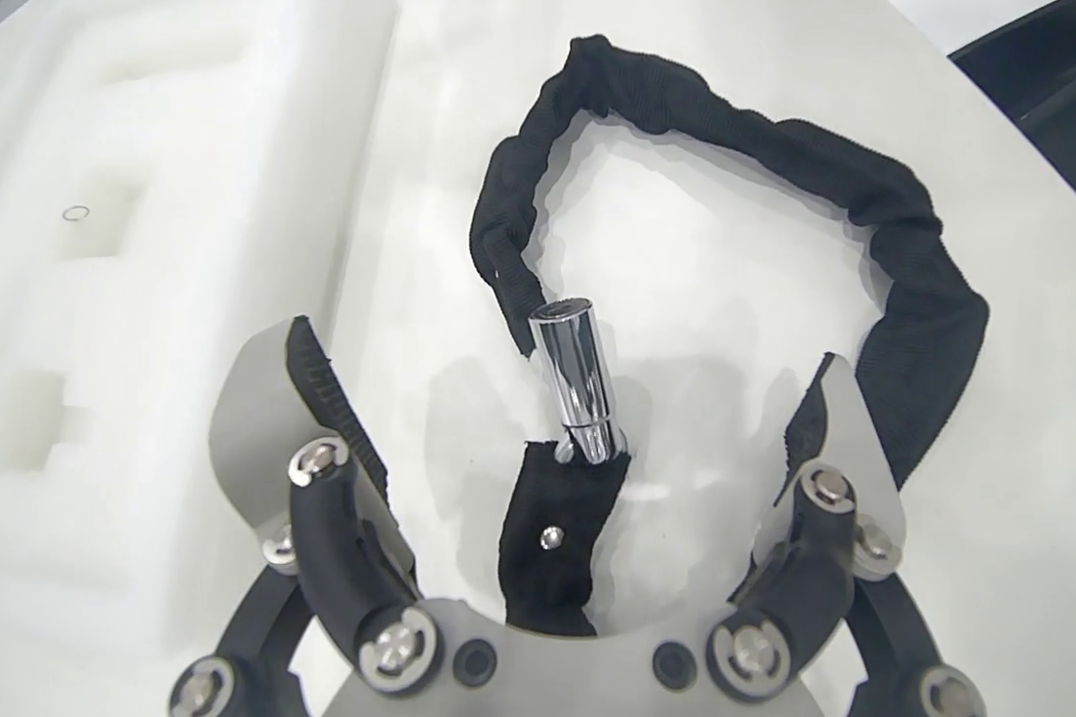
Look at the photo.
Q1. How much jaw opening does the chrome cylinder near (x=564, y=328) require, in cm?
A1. 1.7 centimetres.

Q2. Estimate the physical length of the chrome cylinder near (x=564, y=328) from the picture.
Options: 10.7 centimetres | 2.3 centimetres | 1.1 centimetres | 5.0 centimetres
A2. 5.0 centimetres

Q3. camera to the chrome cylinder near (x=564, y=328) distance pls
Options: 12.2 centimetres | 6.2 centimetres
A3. 12.2 centimetres

